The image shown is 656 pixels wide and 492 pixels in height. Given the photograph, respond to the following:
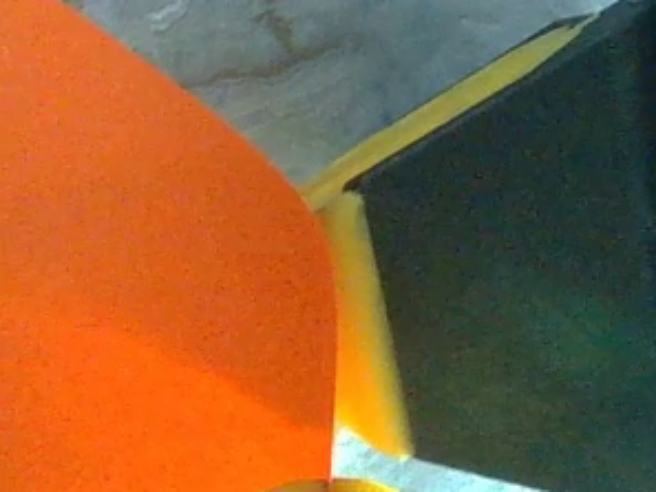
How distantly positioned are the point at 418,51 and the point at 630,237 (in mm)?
79

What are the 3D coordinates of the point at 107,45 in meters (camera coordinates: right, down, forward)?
(-0.031, -0.028, 0.121)

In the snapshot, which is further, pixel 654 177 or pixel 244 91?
pixel 244 91

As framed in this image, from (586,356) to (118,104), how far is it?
0.071 metres

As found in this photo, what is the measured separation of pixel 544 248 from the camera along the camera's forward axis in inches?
3.86

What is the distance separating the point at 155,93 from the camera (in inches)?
4.95

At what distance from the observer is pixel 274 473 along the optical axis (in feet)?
0.430

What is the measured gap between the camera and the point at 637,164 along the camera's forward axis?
93 mm

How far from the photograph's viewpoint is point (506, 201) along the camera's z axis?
0.319 feet

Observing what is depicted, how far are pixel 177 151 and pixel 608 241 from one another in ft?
0.209

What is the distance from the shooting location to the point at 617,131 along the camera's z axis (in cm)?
9.3

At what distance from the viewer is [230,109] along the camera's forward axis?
0.138 meters

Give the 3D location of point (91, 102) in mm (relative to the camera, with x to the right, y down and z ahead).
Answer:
(-33, -20, 120)

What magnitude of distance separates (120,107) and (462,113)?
0.168 ft

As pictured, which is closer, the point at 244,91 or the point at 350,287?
the point at 350,287

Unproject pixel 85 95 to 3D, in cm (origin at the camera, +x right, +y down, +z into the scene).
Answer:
(-3.4, -2.1, 11.9)

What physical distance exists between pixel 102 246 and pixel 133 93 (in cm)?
2.2

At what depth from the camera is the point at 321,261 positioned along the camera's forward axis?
0.106 m

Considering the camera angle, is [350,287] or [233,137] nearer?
[350,287]

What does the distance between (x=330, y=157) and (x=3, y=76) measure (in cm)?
5.9

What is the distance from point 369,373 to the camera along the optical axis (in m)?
0.108

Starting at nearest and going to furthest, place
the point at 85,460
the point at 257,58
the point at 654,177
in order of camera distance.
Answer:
the point at 654,177
the point at 85,460
the point at 257,58

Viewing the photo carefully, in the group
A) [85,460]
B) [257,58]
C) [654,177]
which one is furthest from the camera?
[257,58]
